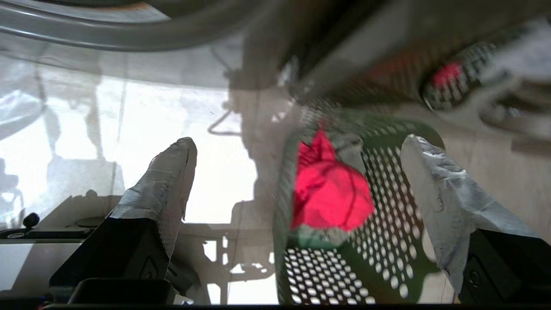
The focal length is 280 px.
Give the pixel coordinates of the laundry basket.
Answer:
[387,240]

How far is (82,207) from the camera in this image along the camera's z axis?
2.243 feet

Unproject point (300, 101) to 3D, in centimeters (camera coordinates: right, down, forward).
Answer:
(6.3, -15.0, 74.6)

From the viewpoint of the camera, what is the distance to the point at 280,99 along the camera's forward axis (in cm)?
75.4

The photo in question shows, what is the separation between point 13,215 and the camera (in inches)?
25.91

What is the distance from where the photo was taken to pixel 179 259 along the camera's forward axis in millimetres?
743

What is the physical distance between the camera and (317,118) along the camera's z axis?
2.400 ft

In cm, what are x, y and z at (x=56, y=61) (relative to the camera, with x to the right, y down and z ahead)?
(-51.6, -22.4, 63.8)

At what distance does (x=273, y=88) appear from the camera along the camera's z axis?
725 mm

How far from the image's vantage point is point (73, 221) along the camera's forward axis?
26.76 inches

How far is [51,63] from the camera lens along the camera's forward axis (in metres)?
0.645
